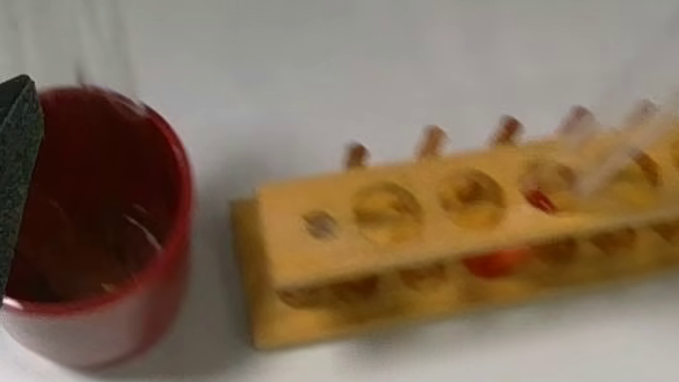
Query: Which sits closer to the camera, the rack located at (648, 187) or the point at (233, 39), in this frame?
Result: the rack located at (648, 187)
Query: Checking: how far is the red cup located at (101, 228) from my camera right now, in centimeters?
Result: about 33.0 cm
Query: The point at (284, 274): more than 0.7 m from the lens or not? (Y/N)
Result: N
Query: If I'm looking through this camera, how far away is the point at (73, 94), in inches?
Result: about 11.1 in
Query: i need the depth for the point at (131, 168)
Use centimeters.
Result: about 30.5 cm
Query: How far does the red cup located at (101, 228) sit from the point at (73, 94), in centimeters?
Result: about 6.8 cm
